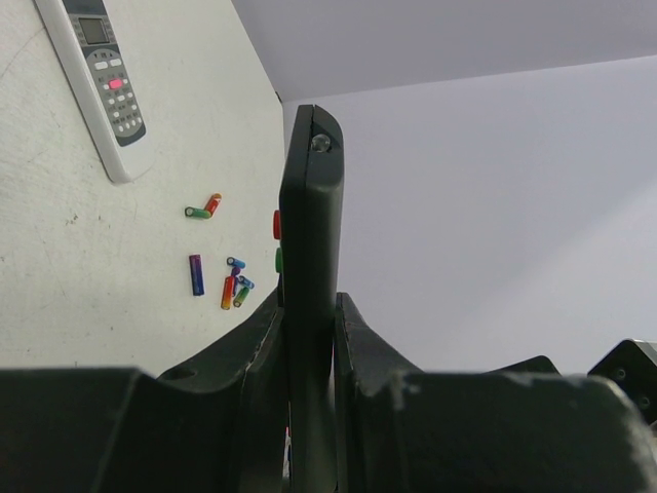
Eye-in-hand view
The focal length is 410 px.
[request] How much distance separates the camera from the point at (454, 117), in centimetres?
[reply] 91.7 centimetres
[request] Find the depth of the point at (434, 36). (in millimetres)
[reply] 773 millimetres
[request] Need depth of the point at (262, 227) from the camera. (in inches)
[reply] 27.2 inches
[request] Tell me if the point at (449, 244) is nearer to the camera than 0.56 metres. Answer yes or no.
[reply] no
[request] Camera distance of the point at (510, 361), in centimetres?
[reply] 81.2 centimetres
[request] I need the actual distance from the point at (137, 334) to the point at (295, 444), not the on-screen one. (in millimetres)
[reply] 242 millimetres
